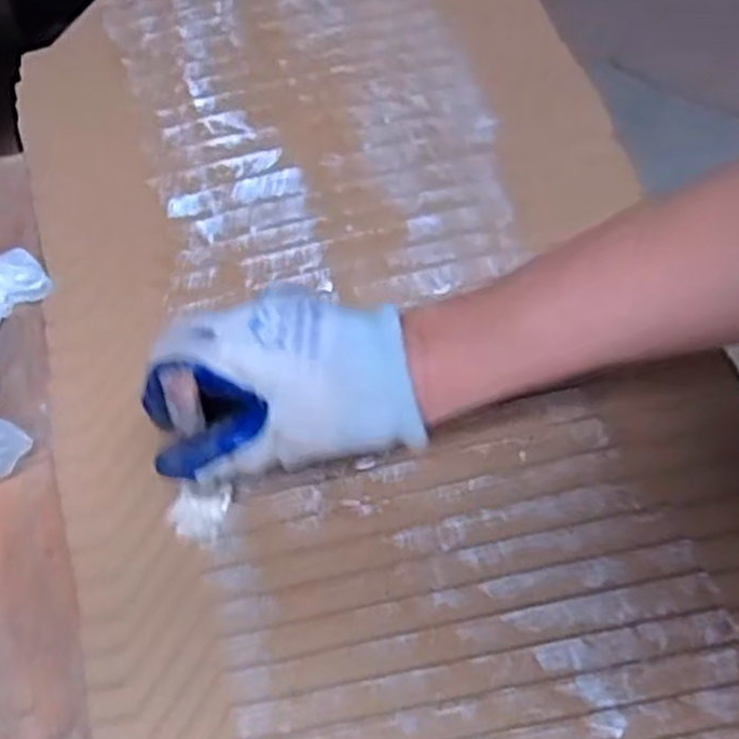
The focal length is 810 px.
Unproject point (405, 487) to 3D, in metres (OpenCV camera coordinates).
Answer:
(0.019, 0.069, 0.472)

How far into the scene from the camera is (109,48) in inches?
26.20

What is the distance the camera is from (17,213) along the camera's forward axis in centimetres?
58.8

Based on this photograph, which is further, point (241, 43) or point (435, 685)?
point (241, 43)

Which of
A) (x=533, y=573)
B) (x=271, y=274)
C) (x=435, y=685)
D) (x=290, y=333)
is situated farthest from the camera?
(x=271, y=274)

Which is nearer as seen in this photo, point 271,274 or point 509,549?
point 509,549

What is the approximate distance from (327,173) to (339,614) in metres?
0.319

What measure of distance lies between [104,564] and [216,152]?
1.040ft

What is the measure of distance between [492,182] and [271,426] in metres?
0.321

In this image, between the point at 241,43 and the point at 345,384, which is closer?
the point at 345,384

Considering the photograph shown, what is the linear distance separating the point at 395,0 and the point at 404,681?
543 millimetres

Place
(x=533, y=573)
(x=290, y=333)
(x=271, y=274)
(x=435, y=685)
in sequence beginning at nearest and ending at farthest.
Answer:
(x=290, y=333) < (x=435, y=685) < (x=533, y=573) < (x=271, y=274)

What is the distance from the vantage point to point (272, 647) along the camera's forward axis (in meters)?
0.410

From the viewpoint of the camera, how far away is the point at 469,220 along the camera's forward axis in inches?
23.25

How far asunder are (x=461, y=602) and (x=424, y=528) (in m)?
0.046

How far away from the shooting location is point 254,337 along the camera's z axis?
35.3 centimetres

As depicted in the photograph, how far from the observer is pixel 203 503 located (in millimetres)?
451

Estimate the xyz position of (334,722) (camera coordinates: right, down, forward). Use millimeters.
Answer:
(-16, 180, 393)

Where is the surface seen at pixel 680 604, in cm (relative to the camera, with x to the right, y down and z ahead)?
(16.3, 12.8, 45.3)

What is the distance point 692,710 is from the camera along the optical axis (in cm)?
42.1

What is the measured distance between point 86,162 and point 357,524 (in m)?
0.349

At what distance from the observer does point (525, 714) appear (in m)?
0.407

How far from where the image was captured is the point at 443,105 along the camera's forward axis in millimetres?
654
